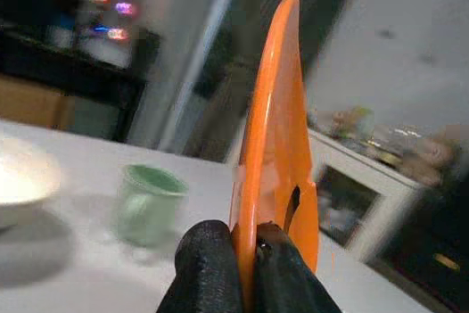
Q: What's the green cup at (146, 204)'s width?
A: 2.8 in.
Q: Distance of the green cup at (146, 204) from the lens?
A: 17.3 in.
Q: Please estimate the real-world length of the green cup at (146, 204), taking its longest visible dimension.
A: 4.4 in.
